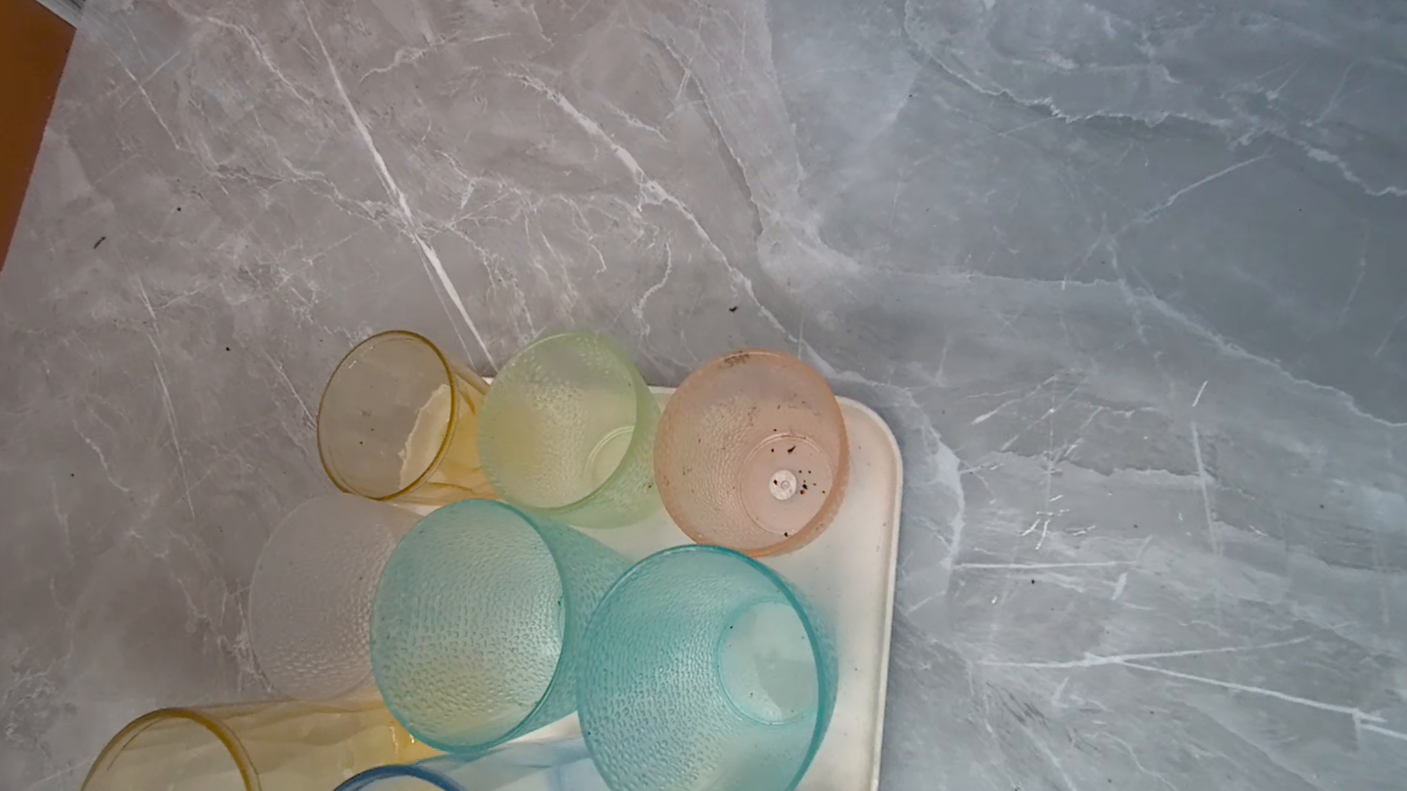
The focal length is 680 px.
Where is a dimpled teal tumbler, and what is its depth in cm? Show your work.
Location: (707, 668)
Edges: (587, 633), (817, 748)
Apparent size = √((817 − 587)² + (748 − 633)²) = 257 px
Actual size ≈ 7.8 cm
Distance = focal length × actual size ÷ apparent size = 680 × 7.8 ÷ 257 = 20.6 cm
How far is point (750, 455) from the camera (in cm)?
32.7
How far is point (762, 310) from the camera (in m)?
0.348
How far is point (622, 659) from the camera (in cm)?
21.2
